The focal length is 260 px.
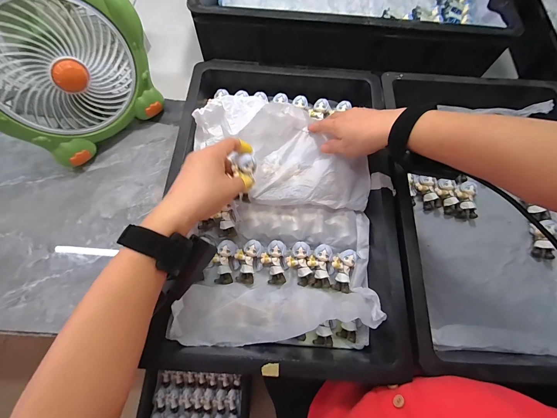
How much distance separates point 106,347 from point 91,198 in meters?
0.318

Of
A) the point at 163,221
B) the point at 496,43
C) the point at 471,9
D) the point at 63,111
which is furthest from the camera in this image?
the point at 471,9

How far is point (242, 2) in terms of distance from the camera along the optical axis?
1.824 feet

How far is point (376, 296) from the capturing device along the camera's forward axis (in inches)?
13.53

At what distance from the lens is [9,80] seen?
33.0 centimetres

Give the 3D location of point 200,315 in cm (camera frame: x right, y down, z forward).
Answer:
(-10.3, 14.1, 34.4)

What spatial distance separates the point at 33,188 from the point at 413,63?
776 mm

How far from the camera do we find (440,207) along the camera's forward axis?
44.1 cm

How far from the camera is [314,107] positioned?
0.474 m

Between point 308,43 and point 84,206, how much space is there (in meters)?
0.519

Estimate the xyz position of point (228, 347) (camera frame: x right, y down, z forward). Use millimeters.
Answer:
(-64, 176, 330)

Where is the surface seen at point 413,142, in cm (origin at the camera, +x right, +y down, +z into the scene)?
(15.1, -7.4, 29.1)

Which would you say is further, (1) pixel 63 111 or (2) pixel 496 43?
(2) pixel 496 43

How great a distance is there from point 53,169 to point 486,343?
729 mm

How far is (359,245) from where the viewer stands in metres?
0.385

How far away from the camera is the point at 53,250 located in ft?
1.357

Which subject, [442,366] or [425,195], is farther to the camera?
[425,195]

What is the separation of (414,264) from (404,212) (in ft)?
0.231

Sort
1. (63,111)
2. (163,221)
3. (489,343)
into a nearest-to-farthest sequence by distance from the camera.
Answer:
(163,221)
(489,343)
(63,111)

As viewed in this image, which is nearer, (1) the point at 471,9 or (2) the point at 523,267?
(2) the point at 523,267

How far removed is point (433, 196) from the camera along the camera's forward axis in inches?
17.14

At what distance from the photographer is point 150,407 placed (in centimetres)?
83.1

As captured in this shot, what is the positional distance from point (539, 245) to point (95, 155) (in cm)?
75.5
